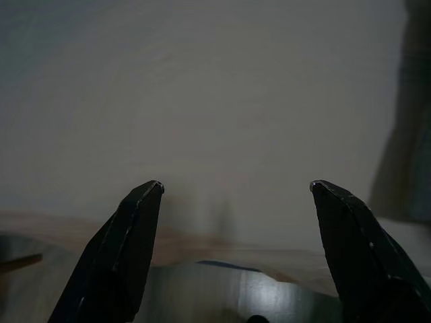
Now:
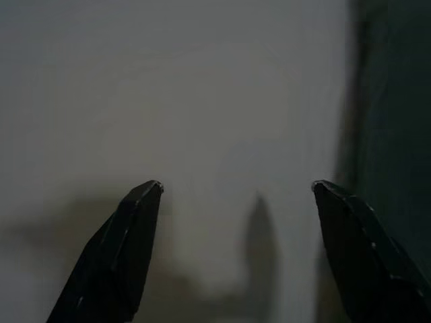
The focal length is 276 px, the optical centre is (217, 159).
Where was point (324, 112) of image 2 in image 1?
[336, 137]
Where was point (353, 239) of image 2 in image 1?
on the gripper
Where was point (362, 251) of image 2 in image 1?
on the gripper
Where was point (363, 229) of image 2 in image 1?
on the gripper
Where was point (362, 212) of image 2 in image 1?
on the gripper
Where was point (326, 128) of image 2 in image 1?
[335, 149]
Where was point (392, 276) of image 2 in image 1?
on the gripper
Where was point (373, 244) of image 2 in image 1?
on the gripper
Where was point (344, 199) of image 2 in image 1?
on the gripper
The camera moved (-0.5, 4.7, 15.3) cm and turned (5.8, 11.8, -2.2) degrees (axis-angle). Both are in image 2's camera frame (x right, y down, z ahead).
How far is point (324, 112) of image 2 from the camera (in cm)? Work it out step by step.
Match in image 1: (336, 137)
Lens distortion: small
Without the rotation = (336, 137) rotated by (-5.8, -11.8, 2.2) degrees = (273, 169)
Shift in y = 169 − 112 = 57 px
Pixels from centre = 169 − 159 = 10 px
Depth = (focal length × move down − pixels from centre × move ahead) / shift = (276 × 4.7 − 10 × 15.3) / 57 = (1297.2 − 153) / 57 = 1144.2 / 57 = 20.1 cm
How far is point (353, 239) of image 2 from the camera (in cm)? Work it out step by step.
Match in image 1: it moves with the camera, so can't triangulate
Estimated depth ≈ 7.8 cm
